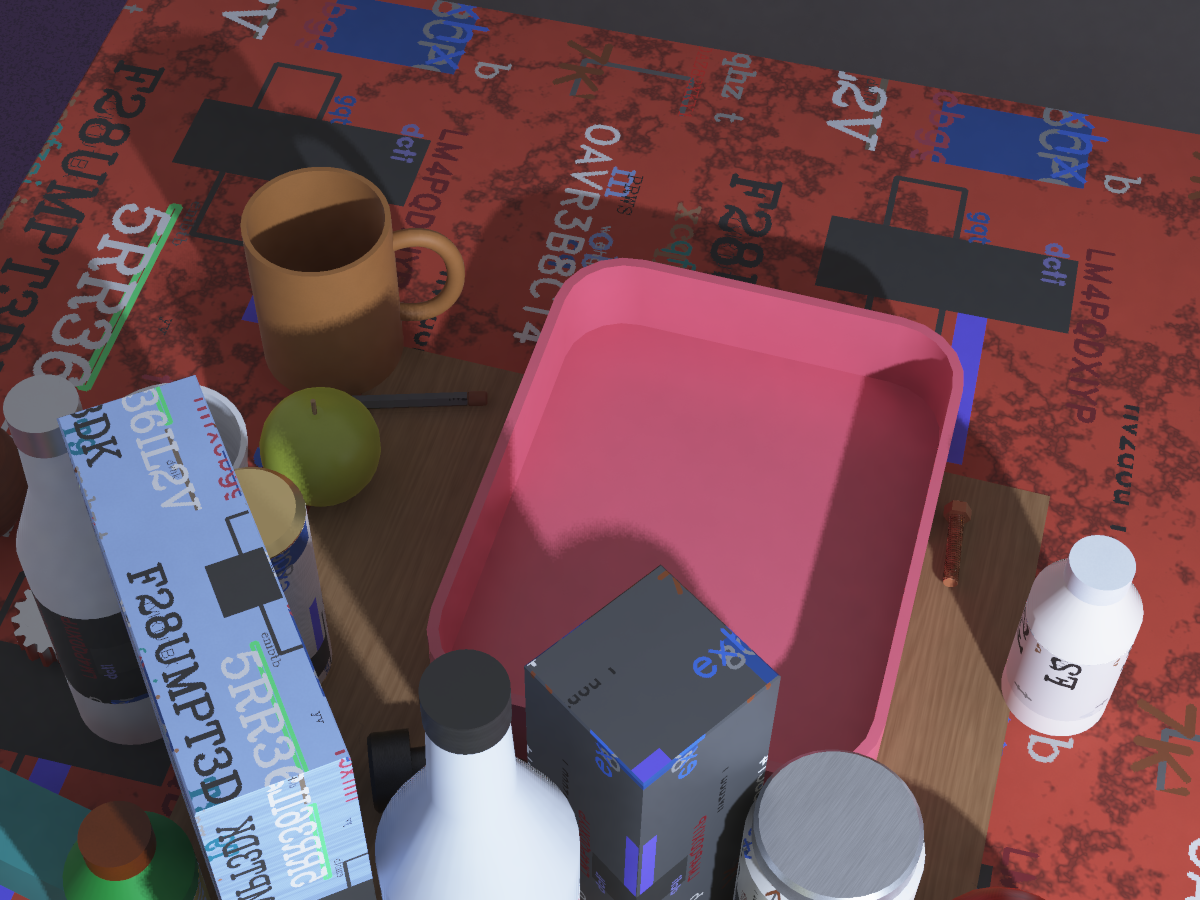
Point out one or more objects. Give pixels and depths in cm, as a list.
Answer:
- bottle (1073, 638): 92.8 cm

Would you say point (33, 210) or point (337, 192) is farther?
point (33, 210)

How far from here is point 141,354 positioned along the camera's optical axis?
112.9 centimetres

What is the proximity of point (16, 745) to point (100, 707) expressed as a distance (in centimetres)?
5.8

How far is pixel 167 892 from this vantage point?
2.779 ft

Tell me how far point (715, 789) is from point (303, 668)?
0.655ft

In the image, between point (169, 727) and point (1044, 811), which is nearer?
point (169, 727)

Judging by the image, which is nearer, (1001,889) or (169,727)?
(169,727)

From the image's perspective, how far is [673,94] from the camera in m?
1.26

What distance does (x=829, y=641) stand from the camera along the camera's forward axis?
3.345 ft

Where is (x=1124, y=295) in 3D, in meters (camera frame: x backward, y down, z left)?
(-1.164, -0.089, -0.301)

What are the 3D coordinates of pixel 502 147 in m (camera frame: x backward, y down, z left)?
(-1.229, -0.183, 0.059)

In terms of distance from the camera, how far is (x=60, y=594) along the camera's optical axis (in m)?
0.88

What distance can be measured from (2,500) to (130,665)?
14.1cm

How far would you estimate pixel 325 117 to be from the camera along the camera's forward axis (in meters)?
1.24

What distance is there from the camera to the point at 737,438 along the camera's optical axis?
3.592 feet

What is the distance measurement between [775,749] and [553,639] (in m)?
0.12

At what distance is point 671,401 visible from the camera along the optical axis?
111.0cm
